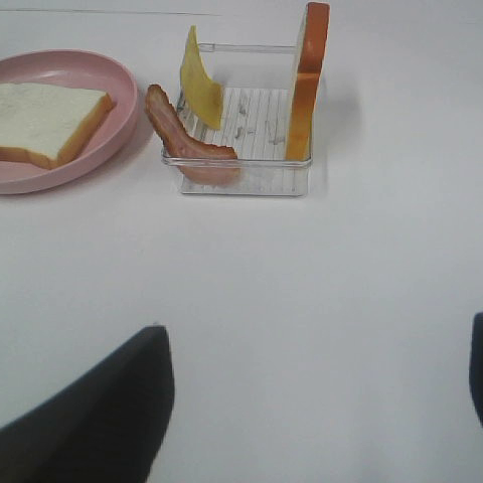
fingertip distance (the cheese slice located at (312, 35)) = 0.354 meters.
